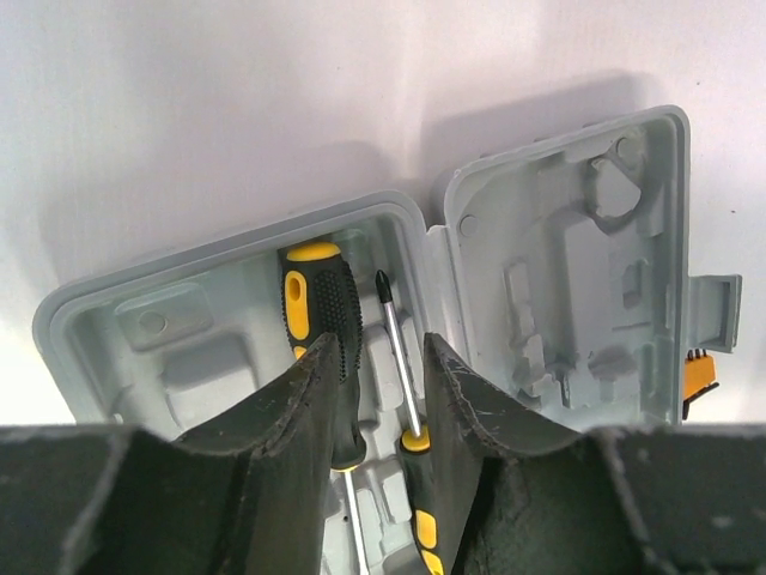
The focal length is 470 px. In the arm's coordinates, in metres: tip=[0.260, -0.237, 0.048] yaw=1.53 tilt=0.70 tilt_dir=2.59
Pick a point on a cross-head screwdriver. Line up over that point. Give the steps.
Cross-head screwdriver: pixel (400, 359)
Where the gripper would land: (363, 330)
Gap right in the image ≈ 0.018 m
Gap up in the image ≈ -0.016 m
Image right, in the arm's axes = (cos(yaw), sin(yaw)) = (cos(1.53), sin(1.53)) = (0.041, 0.999)
Image up, in the arm's axes = (-sin(yaw), cos(yaw)) = (-0.999, 0.041)
Move = gap right · image right + gap up · image up = 0.018 · (0.041, 0.999) + (-0.016) · (-0.999, 0.041) = (0.017, 0.017) m
Target = tip + move = (0.260, -0.237) + (0.017, 0.017) = (0.277, -0.220) m
Distance to move = √(0.017² + 0.017²) = 0.024 m
Lined up before moving (within 0.02 m)? 0.024 ≥ 0.02, so no
